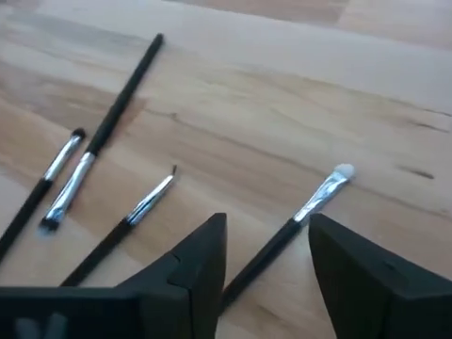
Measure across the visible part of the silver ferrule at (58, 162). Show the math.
Actual size ≈ 3.1 cm
Edge pixels: (46, 179), (78, 136)
Size in the image = √((78 - 46)² + (179 - 136)²) = 54 px
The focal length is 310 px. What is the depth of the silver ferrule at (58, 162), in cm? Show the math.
Distance from the camera = focal length · actual size / size in the image = 310 · 3.1 / 54 = 17.8 cm
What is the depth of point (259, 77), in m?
0.182
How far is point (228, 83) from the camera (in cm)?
18.4
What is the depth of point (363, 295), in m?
0.068
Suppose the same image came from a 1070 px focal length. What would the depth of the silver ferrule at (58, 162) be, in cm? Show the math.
Distance from the camera = focal length · actual size / size in the image = 1070 · 3.1 / 54 = 61.4 cm
